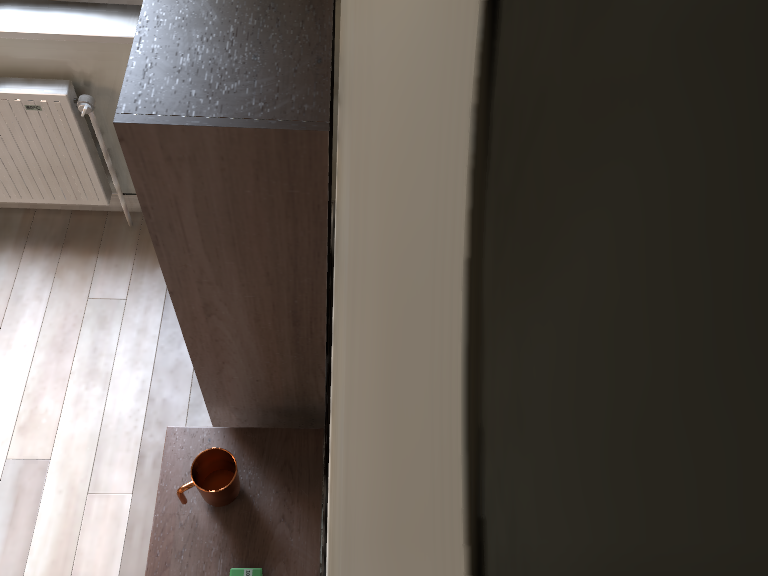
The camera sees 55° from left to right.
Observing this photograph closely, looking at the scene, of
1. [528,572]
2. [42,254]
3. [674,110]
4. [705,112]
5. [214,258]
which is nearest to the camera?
[705,112]

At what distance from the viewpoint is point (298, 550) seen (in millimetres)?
1650

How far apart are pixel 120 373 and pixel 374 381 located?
2.720m

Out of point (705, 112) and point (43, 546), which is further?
point (43, 546)

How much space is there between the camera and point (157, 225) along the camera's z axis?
4.017ft

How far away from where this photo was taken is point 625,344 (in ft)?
1.346

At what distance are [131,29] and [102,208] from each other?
3.102 feet

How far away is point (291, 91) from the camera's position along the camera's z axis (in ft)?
3.550

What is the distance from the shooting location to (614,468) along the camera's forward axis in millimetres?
421

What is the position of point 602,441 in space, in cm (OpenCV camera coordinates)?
(13.1, 9.2, 44.1)

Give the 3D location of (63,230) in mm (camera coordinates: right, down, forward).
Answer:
(-1262, -226, 2903)

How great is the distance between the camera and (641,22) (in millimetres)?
400

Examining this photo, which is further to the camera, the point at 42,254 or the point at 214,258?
the point at 42,254

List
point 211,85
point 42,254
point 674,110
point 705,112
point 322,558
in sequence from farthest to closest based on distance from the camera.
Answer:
point 42,254, point 322,558, point 211,85, point 674,110, point 705,112

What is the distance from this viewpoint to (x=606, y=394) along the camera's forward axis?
436 mm

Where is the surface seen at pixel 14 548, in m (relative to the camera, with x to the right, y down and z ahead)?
(-1.135, 0.800, 2.265)

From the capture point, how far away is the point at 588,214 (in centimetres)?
47.5

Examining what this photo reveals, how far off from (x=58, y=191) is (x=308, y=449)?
1.560 m

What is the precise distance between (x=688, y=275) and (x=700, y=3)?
12.4 centimetres

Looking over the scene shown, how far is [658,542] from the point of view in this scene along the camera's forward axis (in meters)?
0.363

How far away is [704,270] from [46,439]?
252.8cm

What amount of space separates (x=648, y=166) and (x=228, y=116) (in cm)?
77.3
